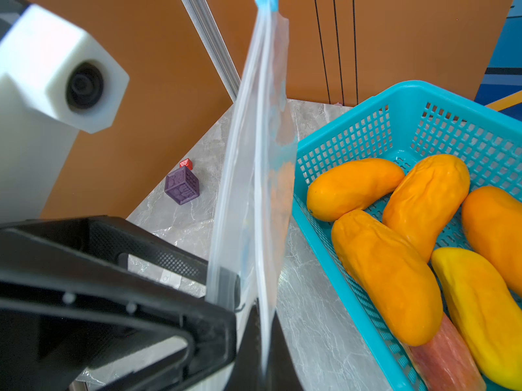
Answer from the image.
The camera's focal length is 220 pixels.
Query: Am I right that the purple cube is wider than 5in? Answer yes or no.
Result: No.
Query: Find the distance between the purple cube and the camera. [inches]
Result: 19.3in.
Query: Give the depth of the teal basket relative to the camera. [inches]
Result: 13.6in.
